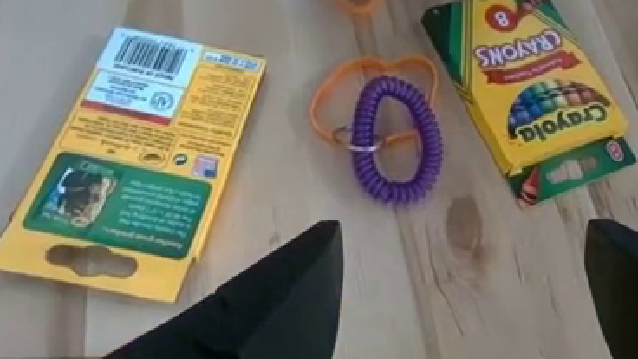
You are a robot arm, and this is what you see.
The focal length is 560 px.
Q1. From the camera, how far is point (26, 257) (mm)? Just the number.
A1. 231

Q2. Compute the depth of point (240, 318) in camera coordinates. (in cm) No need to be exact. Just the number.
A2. 7

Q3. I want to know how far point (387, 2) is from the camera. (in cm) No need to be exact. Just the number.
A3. 30

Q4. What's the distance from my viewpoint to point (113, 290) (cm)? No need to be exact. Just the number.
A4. 23

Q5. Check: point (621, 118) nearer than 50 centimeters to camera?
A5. yes

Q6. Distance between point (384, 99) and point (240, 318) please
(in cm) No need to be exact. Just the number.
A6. 21

